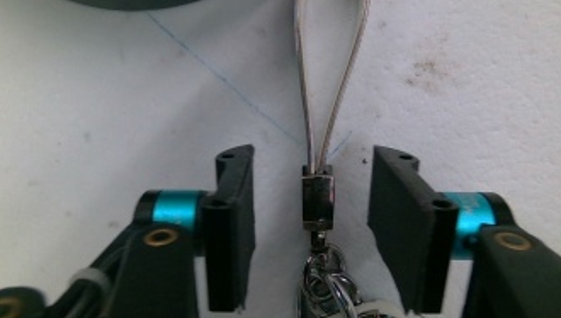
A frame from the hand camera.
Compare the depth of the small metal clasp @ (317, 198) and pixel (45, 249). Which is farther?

pixel (45, 249)

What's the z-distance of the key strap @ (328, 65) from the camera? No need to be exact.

12 cm

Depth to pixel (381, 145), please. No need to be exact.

12 cm

